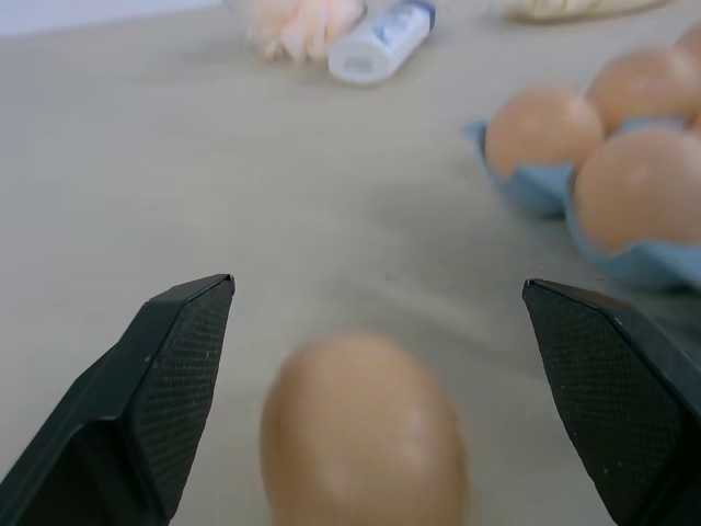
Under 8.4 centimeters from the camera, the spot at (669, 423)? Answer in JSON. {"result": true}
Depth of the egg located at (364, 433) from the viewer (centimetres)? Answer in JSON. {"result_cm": 8.3}
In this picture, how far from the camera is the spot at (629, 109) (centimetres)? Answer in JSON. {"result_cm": 16.6}
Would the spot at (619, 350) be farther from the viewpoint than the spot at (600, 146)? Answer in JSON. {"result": false}
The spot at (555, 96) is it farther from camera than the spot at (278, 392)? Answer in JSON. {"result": true}
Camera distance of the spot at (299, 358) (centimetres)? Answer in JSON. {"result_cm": 10.1}
